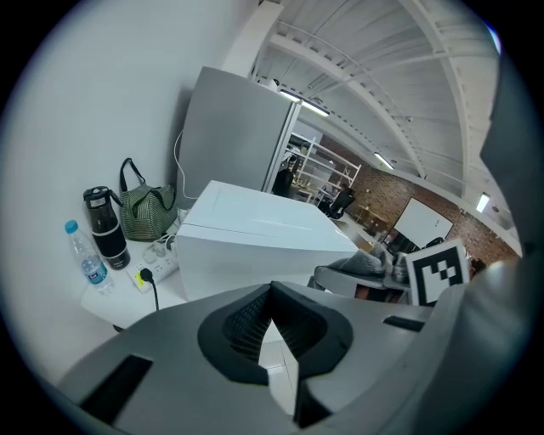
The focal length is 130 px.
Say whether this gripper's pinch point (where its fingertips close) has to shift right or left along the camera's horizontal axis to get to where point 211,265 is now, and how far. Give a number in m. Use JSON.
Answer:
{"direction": "left", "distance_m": 0.118}

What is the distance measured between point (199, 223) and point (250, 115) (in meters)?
0.642

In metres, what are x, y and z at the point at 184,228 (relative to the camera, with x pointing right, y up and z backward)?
(-0.141, -0.024, -0.181)

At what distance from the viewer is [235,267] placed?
0.732 ft

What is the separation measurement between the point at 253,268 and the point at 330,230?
246 mm

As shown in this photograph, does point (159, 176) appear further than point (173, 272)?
Yes

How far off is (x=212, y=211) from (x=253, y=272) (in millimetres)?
148

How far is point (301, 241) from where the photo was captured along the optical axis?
0.258 meters

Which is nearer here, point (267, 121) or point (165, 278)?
point (165, 278)

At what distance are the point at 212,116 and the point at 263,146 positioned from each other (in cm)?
31.4

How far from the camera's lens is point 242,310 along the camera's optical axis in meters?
0.063

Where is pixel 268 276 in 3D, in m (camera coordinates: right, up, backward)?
(-0.009, -0.132, -0.256)

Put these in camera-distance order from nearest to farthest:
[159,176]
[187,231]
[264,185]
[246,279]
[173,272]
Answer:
[187,231]
[246,279]
[173,272]
[159,176]
[264,185]

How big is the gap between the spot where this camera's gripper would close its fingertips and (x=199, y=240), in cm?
14.1

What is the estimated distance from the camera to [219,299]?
0.227 ft

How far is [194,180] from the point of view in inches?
24.39

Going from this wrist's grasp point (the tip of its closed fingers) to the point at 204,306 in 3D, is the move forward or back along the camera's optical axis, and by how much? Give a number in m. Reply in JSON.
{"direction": "back", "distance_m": 0.051}

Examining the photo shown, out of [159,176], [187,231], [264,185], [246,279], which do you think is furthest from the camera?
[264,185]

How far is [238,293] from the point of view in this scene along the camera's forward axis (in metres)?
0.080

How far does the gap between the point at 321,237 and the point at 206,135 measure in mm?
692

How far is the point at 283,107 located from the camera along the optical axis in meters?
0.589

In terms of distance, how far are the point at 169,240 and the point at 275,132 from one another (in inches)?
28.34

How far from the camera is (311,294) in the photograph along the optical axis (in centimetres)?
7.6

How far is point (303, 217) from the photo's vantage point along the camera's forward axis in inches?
14.66

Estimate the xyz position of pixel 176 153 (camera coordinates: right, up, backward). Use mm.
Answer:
(-515, 328, -556)

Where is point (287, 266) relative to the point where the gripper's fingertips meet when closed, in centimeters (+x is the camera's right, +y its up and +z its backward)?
(2.4, -5.5, -14.4)
